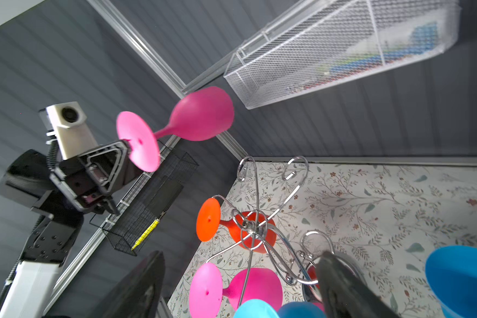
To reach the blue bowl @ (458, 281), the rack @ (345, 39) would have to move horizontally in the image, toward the right.
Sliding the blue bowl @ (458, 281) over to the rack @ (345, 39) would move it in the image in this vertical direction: up.
